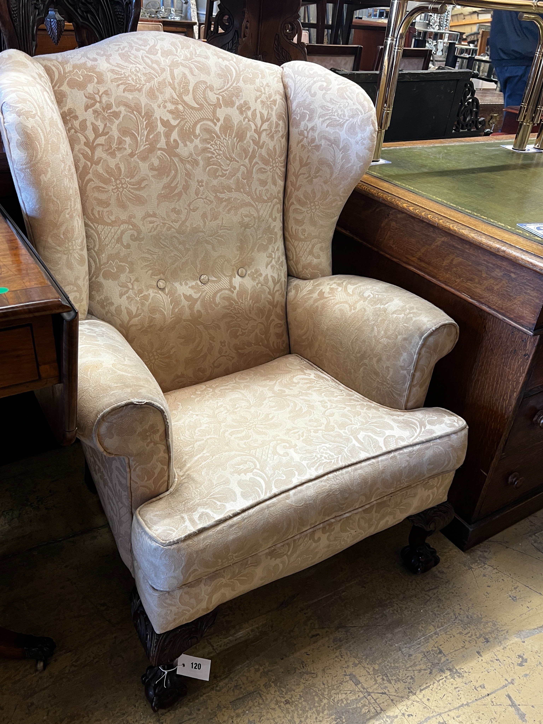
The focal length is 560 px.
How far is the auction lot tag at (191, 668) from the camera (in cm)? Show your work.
Edge pixels: (177, 663), (209, 670)
True size ≈ 6.5 cm
Size in pixels = √((209 − 177)² + (670 − 663)²) = 33 px
Depth = focal length × true size ÷ size in pixels = 560 × 6.5 ÷ 33 = 110.3 cm
